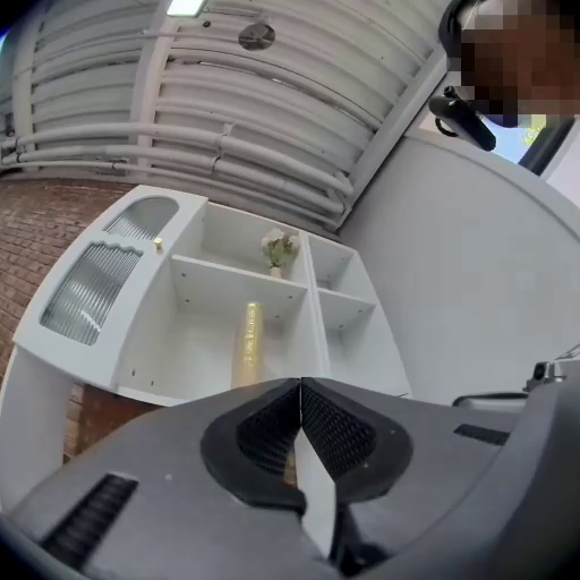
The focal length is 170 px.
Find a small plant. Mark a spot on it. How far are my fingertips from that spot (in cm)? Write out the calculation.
Where the fingertips would meet: at (311, 370), depth: about 11.0 cm
Small plant: at (280, 246), depth: about 64.0 cm
Forward = object depth - fingertip depth = 64.0 - 11.0 = 53.0 cm
Right of the fingertips: about -8.1 cm
Down from the fingertips: about -22.7 cm
Straight-line distance = sqrt(forward^2 + right^2 + down^2) = sqrt(53.0^2 + (-8.1)^2 + (-22.7)^2) = 58.2 cm
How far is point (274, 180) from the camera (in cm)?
113.1
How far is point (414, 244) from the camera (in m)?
0.888
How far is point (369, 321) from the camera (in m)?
0.644
